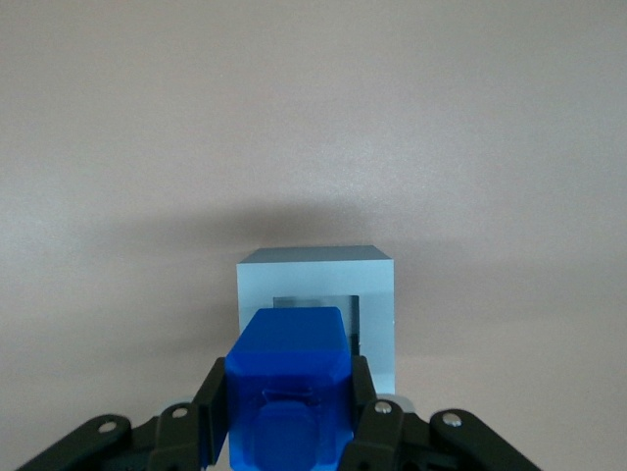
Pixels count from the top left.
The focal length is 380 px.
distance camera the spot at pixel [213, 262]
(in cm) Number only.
30.1

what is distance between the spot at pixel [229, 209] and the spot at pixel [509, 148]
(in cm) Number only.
22.5

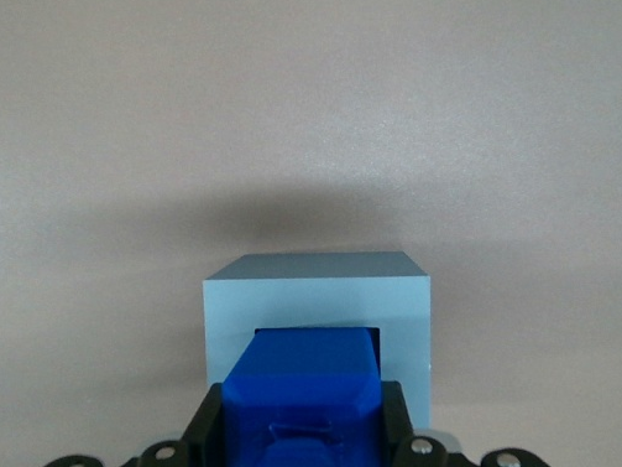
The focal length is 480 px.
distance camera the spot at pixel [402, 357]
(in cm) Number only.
19.4

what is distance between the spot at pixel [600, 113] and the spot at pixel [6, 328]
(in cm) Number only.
36.1

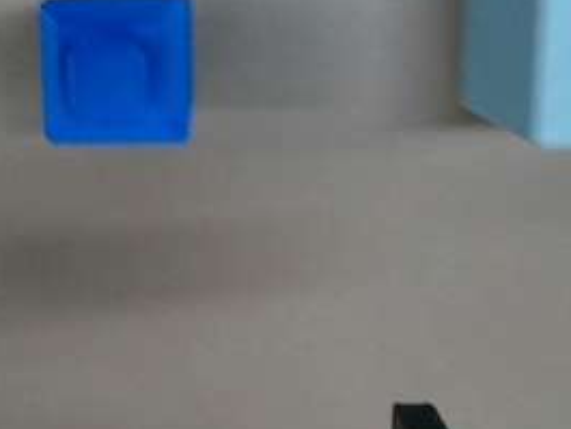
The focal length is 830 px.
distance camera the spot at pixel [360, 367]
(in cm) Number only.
36.5

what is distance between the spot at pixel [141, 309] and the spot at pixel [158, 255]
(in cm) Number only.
2.5

